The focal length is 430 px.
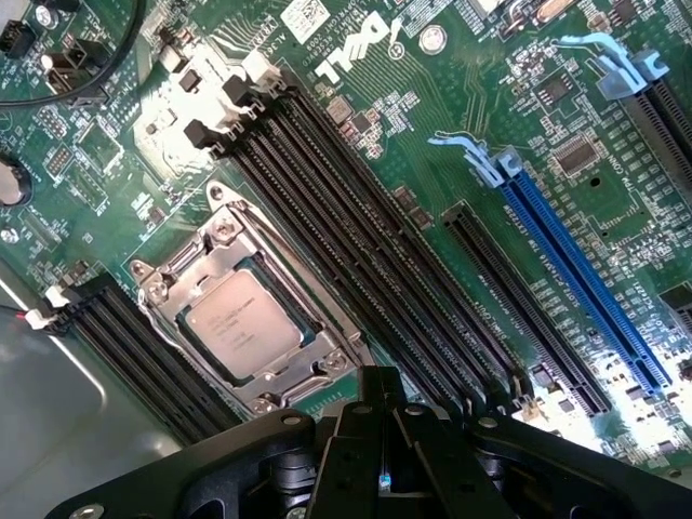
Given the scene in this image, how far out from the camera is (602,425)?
16.2 cm

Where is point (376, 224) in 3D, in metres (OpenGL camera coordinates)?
(0.011, 0.014, -0.153)

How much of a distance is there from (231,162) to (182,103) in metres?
0.03

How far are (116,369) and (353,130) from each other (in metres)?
0.17

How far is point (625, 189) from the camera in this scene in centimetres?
13.2

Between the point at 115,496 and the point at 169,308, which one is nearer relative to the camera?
the point at 115,496

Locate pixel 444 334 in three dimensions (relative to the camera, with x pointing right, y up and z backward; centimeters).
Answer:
(3.7, -2.6, -16.0)

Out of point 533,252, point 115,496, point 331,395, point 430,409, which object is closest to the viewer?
point 115,496

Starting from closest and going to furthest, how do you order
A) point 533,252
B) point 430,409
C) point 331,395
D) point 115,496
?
1. point 115,496
2. point 430,409
3. point 533,252
4. point 331,395

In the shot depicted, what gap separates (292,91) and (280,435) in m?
0.11

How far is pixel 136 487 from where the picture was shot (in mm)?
78

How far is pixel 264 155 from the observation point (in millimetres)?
152

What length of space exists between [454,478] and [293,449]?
1.57 inches

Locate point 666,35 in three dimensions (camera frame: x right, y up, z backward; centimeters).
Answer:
(8.8, 6.3, -11.6)

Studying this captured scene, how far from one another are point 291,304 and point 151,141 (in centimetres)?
8.4

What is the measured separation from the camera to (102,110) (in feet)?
0.55

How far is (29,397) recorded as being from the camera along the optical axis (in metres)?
0.19

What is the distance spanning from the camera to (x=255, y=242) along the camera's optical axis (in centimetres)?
16.4

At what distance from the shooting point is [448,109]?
0.446ft

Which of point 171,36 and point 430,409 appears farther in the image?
point 171,36

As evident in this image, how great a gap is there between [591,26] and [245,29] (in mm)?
106

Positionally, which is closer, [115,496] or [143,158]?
[115,496]

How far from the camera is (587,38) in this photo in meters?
0.11
